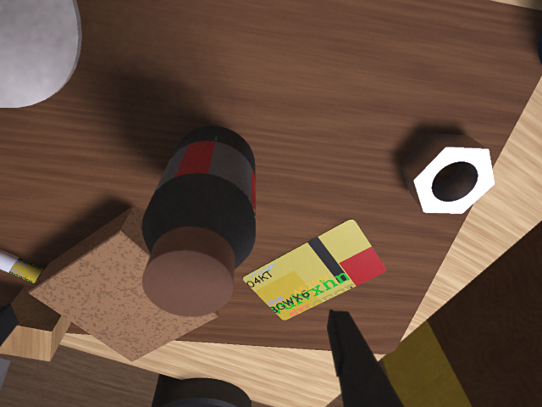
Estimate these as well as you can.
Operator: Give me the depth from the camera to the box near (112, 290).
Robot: From the lens, the box near (112, 290) is about 207 millimetres away.
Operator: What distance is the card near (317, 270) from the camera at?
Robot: The range from the camera to the card near (317, 270) is 241 millimetres.
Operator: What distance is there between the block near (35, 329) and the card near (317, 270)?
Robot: The card near (317, 270) lies at a distance from the block near (35, 329) of about 181 millimetres.
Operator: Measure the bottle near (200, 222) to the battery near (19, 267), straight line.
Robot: The bottle near (200, 222) and the battery near (19, 267) sit about 167 millimetres from each other.
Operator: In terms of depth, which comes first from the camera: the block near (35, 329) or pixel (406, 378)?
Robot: Comparing how far the block near (35, 329) and pixel (406, 378) are from the camera, the nearer is the block near (35, 329).
